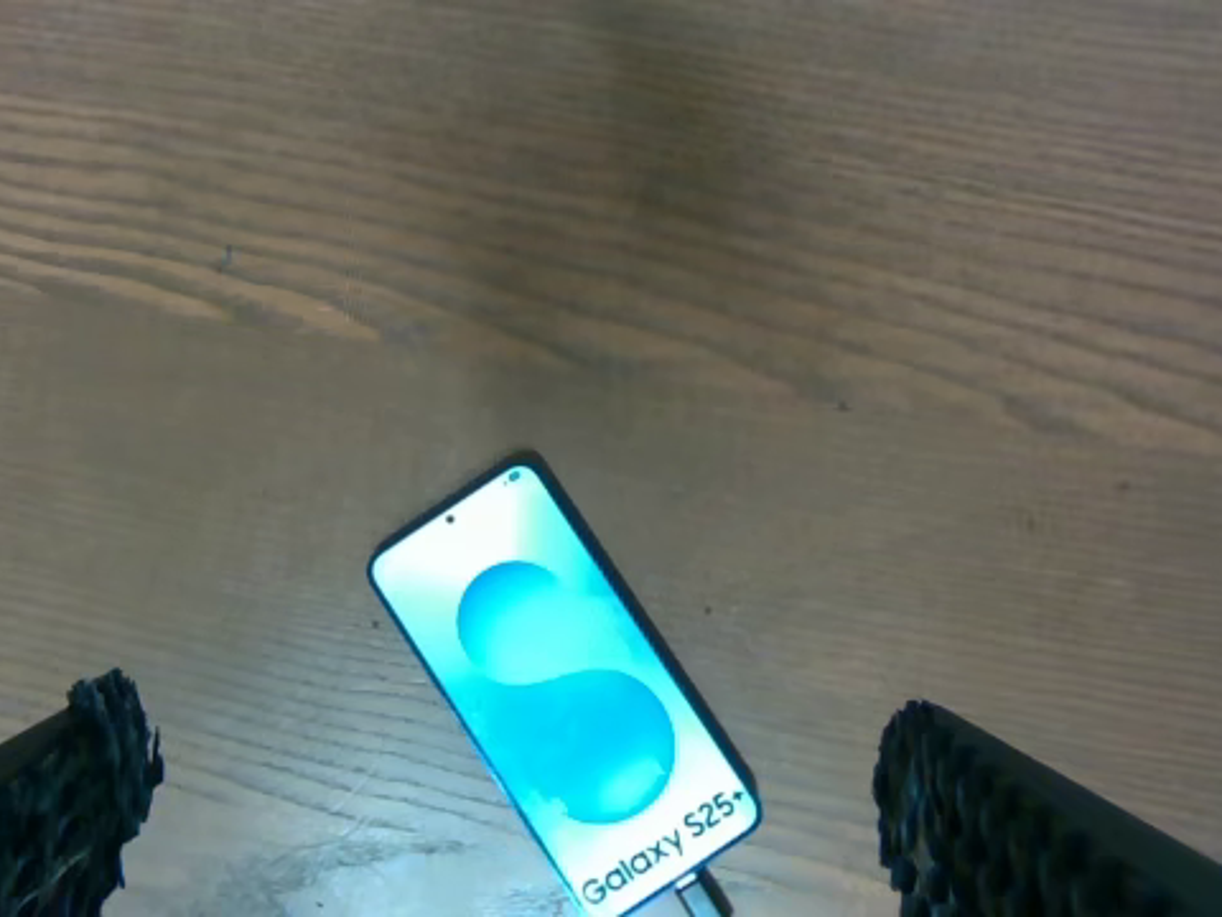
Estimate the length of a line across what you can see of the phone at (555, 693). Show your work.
True size ≈ 7.6 cm
Edges: (477, 745), (654, 630)
Size in pixels = √((654 - 477)² + (745 - 630)²) = 211 px
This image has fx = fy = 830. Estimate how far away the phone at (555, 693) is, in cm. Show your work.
Depth = focal length × true size / size in pixels = 830 × 7.6 / 211 = 29.9 cm
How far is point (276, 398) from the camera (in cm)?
31.9
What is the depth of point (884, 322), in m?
0.317
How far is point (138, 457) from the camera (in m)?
0.318
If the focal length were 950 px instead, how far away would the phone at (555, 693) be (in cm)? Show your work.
Depth = focal length × true size / size in pixels = 950 × 7.6 / 211 = 34.2 cm
